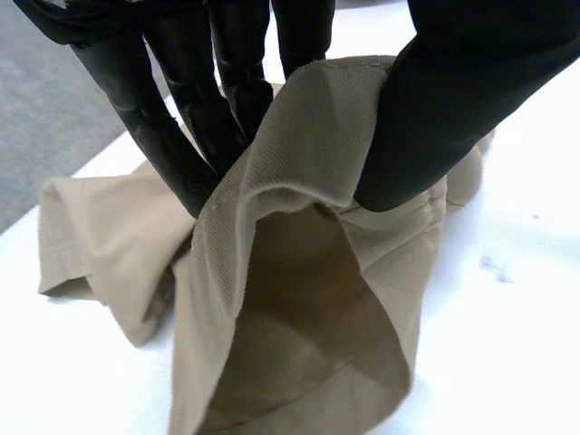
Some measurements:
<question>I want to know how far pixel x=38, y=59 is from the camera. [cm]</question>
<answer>56 centimeters</answer>
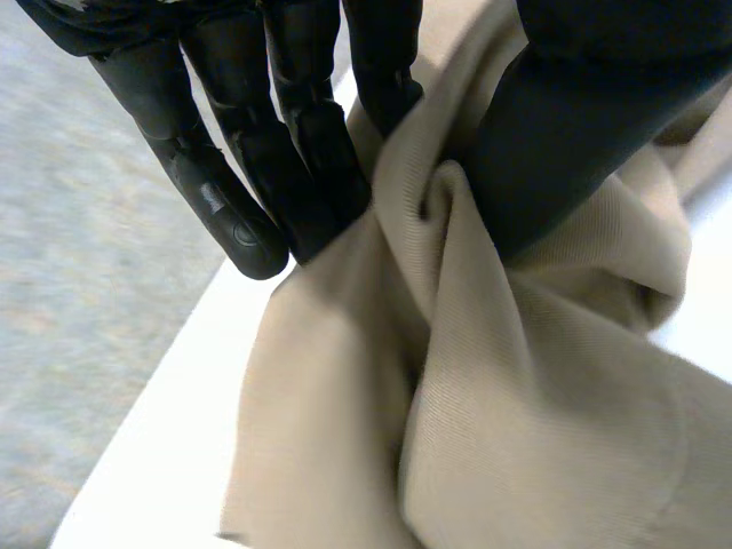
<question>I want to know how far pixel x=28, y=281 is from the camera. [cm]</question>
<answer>47 centimeters</answer>
